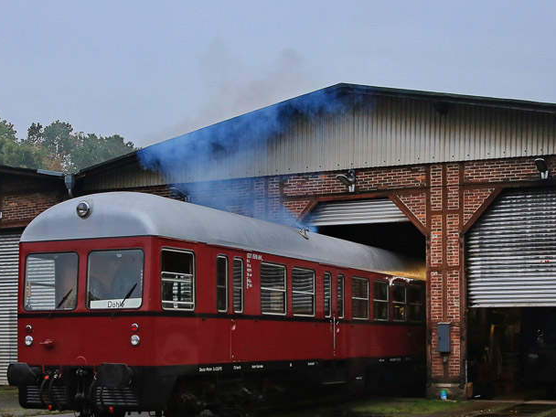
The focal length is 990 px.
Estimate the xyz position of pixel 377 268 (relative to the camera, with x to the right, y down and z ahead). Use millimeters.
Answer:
(2077, 1257, 20732)

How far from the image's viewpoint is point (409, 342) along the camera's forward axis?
22.7m

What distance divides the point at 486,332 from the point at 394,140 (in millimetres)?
6702

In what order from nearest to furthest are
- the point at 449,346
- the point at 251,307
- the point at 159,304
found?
the point at 159,304 → the point at 251,307 → the point at 449,346

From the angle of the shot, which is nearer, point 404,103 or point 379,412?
point 379,412

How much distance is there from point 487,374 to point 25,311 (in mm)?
15652

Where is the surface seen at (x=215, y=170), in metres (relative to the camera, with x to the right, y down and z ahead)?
(-1.49, -0.90, 23.38)

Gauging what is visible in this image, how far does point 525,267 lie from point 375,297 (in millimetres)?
3188

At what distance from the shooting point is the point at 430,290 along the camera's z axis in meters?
21.5

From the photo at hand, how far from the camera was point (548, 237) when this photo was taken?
20.5 m

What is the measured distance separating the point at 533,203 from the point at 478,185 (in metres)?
1.17

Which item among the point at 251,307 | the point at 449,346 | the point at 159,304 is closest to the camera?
the point at 159,304

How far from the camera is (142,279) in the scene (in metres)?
12.8

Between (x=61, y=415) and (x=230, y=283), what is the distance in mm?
5196

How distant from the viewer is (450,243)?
2126 cm

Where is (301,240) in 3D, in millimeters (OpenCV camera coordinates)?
(410, 574, 17428)

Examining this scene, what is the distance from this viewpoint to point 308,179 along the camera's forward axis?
22.6 metres

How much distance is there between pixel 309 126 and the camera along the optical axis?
74.2 ft

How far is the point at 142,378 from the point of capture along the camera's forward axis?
1256cm

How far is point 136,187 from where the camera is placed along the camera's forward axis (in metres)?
24.4

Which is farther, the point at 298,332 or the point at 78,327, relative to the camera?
the point at 298,332

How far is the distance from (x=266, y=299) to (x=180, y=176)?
8.67 metres
